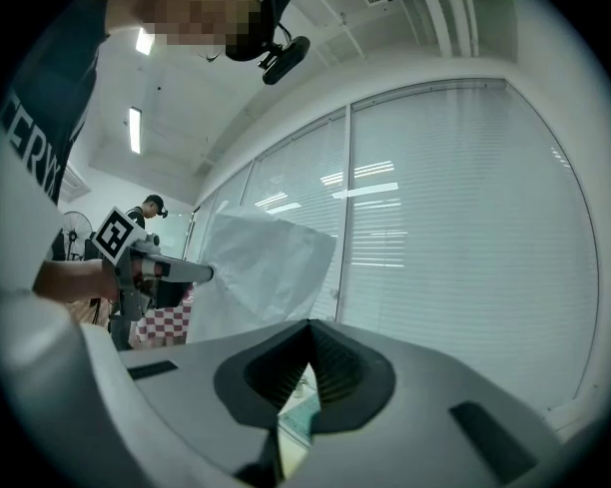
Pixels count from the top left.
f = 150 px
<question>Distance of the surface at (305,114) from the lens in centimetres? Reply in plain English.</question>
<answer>108.2 centimeters from the camera.</answer>
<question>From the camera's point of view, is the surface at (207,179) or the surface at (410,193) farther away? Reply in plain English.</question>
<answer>Farther: the surface at (207,179)</answer>
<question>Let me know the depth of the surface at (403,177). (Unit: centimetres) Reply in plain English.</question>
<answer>Around 52.3 centimeters.</answer>
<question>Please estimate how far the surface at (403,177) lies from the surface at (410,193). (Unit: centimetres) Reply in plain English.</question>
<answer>About 8.3 centimeters, straight-line.</answer>
